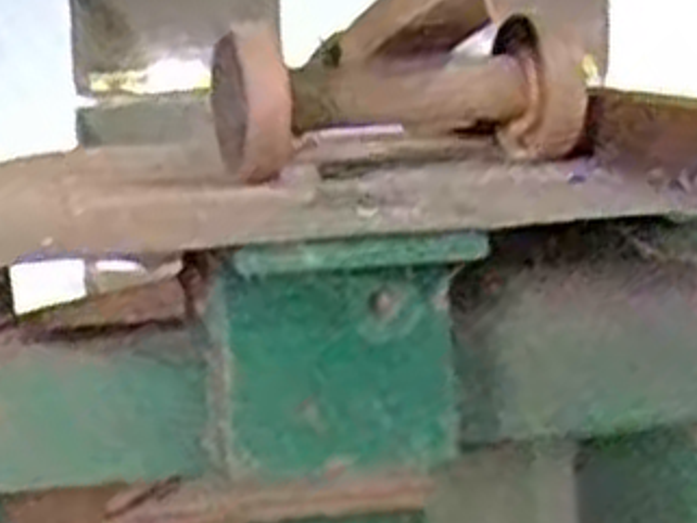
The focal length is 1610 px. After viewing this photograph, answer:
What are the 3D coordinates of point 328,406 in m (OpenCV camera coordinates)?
(-0.007, 0.048, 0.538)

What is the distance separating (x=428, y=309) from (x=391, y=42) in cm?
12.1

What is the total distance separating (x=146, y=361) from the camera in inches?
21.75

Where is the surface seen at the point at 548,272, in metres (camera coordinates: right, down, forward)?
(0.069, 0.004, 0.558)

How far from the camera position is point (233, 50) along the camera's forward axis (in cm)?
60.1

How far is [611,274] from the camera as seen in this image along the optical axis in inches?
22.32

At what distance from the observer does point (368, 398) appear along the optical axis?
53.9cm

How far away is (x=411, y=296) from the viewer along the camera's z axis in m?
0.53

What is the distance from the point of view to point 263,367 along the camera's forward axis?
1.745ft

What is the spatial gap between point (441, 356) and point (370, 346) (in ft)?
0.08

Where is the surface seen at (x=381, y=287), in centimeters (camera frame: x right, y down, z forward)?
(1.1, 0.9, 53.1)

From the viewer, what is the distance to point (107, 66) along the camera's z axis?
1542 mm

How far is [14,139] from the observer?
1490 millimetres

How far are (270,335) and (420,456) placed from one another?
67mm

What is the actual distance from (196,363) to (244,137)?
0.322 feet

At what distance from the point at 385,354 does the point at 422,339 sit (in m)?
0.01

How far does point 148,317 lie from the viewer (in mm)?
546
